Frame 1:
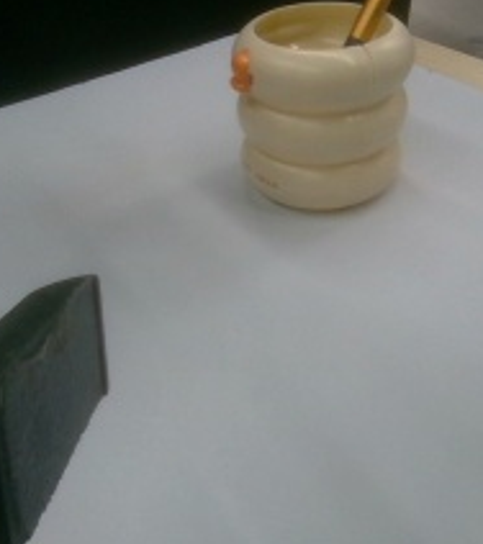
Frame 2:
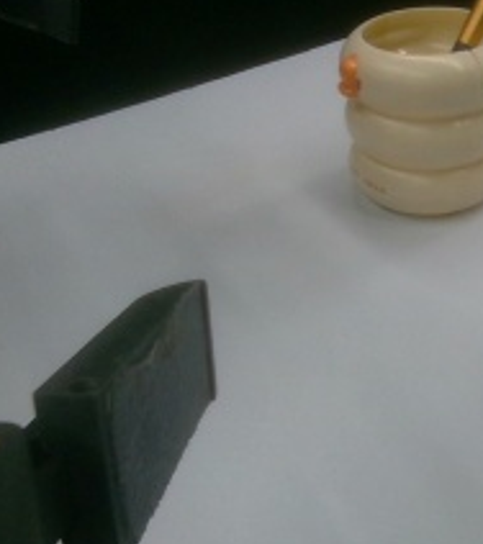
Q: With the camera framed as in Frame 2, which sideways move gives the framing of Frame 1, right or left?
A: right
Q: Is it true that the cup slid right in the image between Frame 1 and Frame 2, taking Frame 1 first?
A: yes
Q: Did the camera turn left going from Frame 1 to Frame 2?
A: yes
